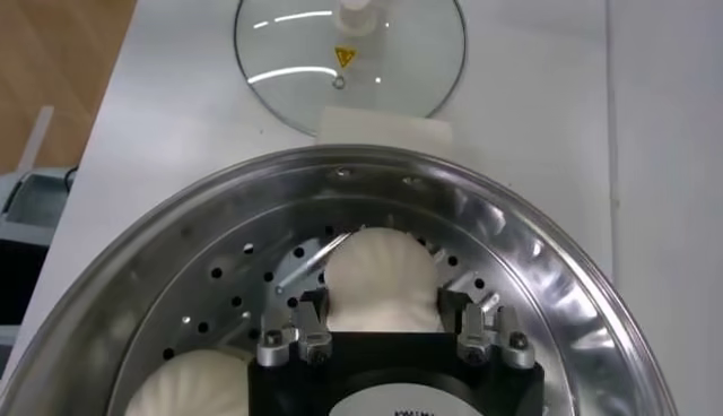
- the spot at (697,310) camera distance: 0.398 metres
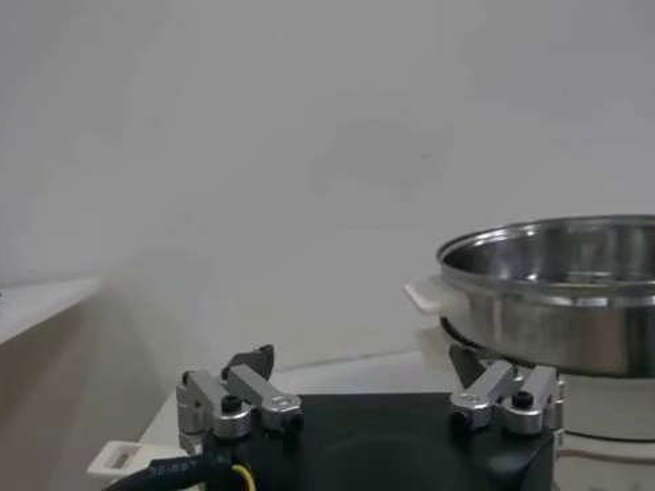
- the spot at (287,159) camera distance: 0.686 metres
